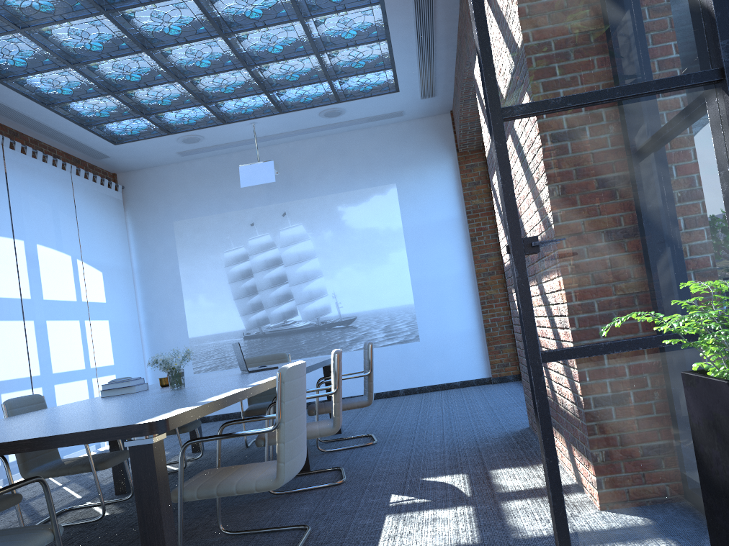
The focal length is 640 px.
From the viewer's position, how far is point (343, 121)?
29.9ft

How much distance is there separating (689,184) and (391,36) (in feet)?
16.9

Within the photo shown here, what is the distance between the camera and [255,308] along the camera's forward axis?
9.60 m

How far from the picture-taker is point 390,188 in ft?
31.1

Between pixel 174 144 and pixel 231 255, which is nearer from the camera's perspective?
pixel 174 144

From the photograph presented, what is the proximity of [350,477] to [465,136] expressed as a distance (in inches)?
223

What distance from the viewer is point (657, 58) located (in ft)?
7.06

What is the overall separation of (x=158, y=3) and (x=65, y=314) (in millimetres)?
4124

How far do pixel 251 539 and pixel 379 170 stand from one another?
6.84m

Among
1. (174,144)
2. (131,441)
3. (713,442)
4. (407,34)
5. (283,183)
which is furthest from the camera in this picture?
(283,183)

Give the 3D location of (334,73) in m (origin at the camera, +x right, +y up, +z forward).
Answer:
(-0.34, 2.30, 7.46)

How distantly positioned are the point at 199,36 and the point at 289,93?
183cm

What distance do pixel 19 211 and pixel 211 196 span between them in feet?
9.82

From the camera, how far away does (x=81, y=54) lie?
6.15 m

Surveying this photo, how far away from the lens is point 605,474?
2072 mm

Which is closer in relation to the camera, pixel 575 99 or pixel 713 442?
pixel 713 442

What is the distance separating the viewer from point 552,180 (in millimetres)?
2162

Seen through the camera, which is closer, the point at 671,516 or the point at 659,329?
the point at 659,329

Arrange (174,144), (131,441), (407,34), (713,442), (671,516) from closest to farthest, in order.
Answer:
(713,442)
(671,516)
(131,441)
(407,34)
(174,144)

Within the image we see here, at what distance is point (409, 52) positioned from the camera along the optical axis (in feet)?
23.5

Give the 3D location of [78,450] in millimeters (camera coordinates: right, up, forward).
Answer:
(-3441, -2138, 7596)

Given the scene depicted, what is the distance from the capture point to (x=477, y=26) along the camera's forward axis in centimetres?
219

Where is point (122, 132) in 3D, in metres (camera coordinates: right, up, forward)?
(-3.12, 1.81, 8.30)
